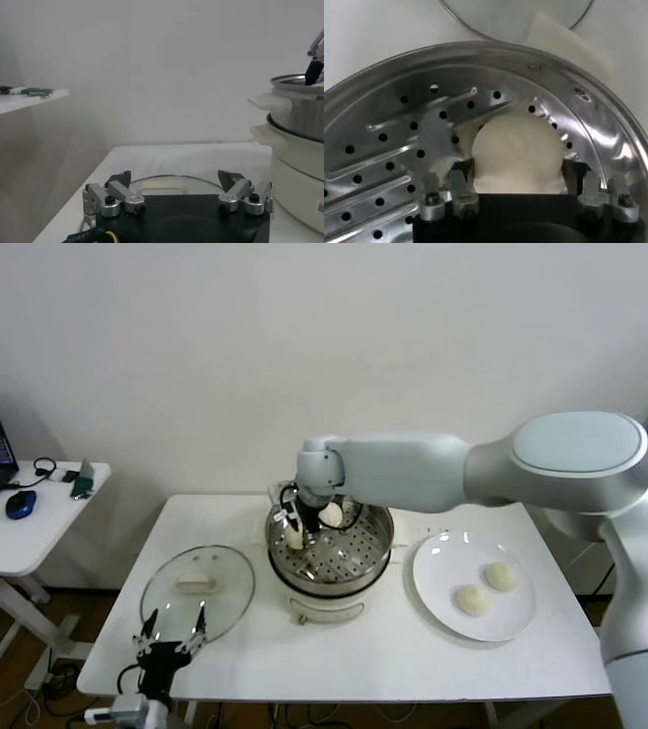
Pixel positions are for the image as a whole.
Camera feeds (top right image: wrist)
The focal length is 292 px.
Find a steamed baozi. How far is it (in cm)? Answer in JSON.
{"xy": [516, 155], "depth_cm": 22.8}
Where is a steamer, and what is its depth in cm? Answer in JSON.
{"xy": [359, 155], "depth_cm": 21.8}
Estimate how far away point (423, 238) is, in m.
0.132
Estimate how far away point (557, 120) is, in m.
0.262
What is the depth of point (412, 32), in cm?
37.4
